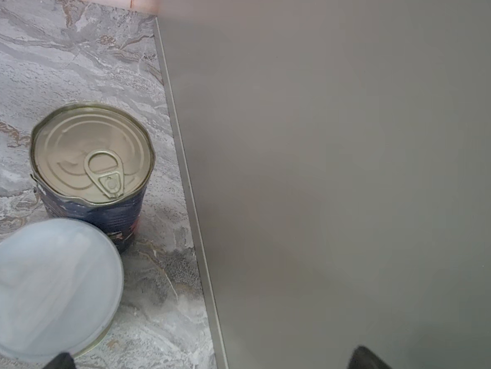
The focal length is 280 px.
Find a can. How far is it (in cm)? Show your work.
Position in the image: (91, 149)
Opposite edges: (74, 218), (104, 104)
Apparent size = √((104 - 74)² + (218 - 104)²) = 118 px
Actual size ≈ 7.6 cm
Distance = focal length · actual size / apparent size = 280 · 7.6 / 118 = 18.0 cm
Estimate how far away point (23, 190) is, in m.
0.258
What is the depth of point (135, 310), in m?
0.245
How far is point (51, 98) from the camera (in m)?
0.309
